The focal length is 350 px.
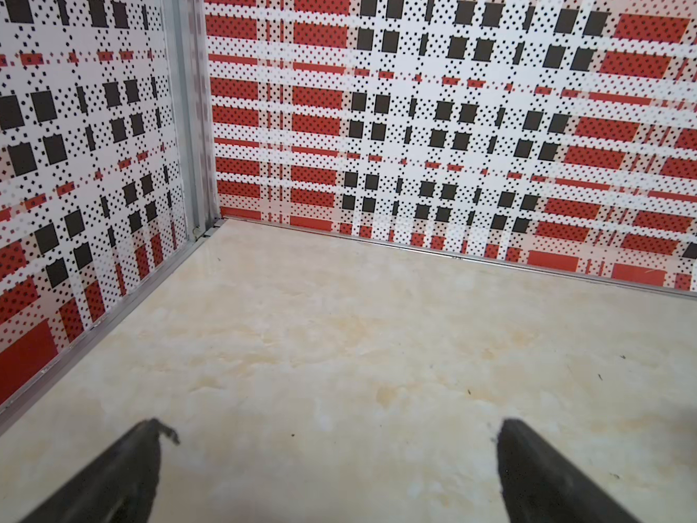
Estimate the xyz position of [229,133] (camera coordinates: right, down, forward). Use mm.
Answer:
(-177, -178, 500)

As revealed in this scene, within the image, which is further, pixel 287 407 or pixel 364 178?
pixel 364 178

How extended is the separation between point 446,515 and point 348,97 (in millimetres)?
427

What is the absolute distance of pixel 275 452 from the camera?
249mm

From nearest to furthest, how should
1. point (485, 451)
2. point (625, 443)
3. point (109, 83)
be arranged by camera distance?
point (485, 451)
point (625, 443)
point (109, 83)

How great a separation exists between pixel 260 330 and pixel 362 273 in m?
0.156

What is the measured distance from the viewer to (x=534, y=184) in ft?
1.627

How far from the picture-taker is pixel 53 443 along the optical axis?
234 millimetres

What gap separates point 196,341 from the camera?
32.3 cm

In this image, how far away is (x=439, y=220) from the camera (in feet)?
1.768

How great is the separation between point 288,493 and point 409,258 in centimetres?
32.1

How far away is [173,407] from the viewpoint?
266mm

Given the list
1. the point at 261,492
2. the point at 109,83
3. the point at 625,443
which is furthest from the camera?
the point at 109,83

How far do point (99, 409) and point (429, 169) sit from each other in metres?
0.447

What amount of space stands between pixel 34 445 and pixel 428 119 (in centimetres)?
49.5

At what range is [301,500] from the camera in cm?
22.7

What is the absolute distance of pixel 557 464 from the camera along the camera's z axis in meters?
0.080

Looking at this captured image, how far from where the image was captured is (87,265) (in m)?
0.357

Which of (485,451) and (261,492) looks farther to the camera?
(485,451)

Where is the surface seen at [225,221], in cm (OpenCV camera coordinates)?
(-19.9, -6.1, 55.0)

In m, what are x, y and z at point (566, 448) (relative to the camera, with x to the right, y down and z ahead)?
(0.161, 0.130, 0.282)

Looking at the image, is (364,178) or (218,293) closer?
(218,293)

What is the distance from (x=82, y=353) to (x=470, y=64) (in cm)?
50.6
